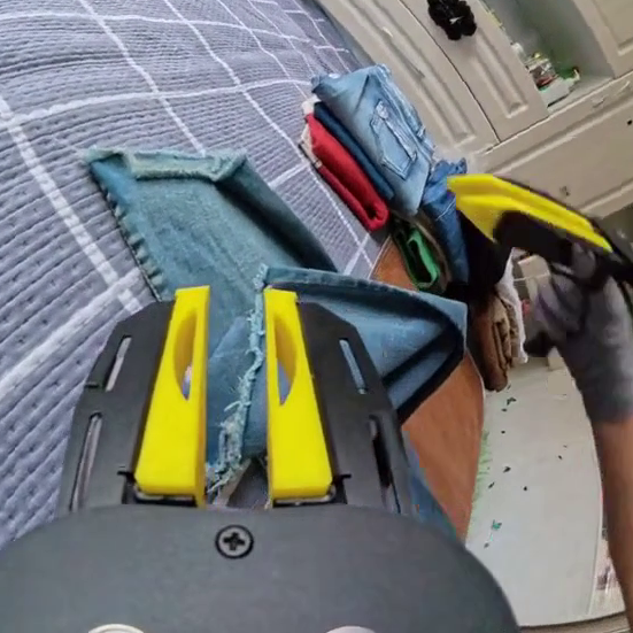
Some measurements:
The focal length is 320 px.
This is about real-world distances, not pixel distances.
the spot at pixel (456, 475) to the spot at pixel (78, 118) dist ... 130.7 cm
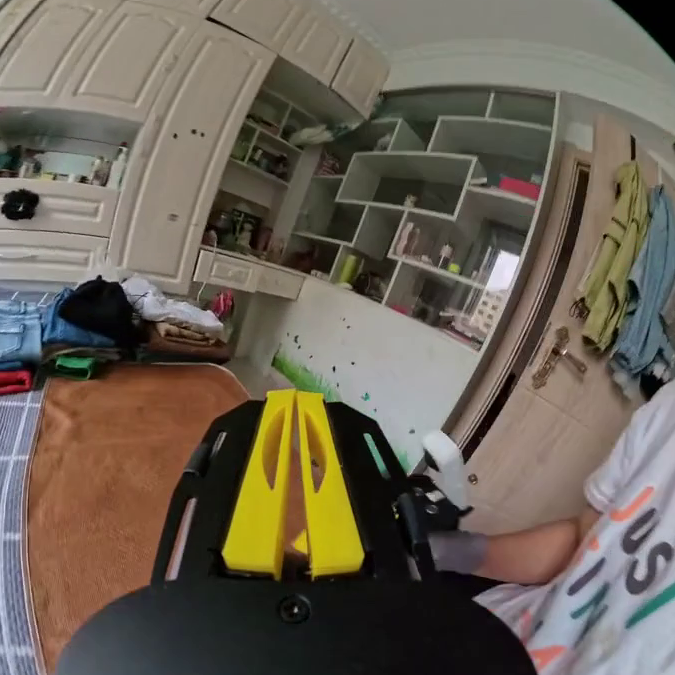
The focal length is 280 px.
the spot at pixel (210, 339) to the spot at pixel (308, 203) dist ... 285.0 cm
